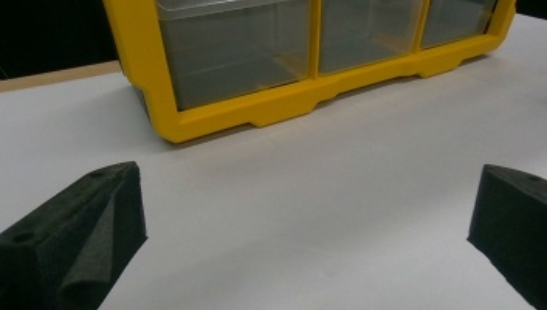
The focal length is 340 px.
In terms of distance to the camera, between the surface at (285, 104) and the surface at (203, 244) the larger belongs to the surface at (285, 104).
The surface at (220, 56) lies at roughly 234 millimetres from the camera.
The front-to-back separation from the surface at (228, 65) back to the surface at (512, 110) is 49 millimetres.
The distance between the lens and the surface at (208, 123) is 247 millimetres.
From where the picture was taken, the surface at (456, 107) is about 296 millimetres away.
